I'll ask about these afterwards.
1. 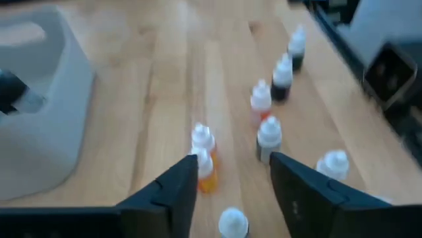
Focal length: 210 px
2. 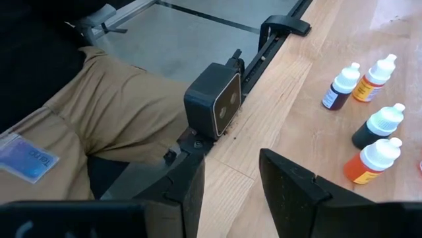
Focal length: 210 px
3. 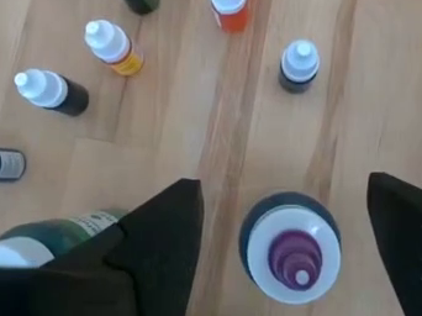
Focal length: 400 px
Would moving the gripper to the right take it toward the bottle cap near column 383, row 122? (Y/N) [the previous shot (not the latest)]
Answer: Y
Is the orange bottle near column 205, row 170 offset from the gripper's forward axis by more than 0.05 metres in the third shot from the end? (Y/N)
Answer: N
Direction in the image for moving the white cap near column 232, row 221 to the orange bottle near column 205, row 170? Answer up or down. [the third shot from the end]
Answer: up
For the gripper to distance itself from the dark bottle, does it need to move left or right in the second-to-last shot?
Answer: left
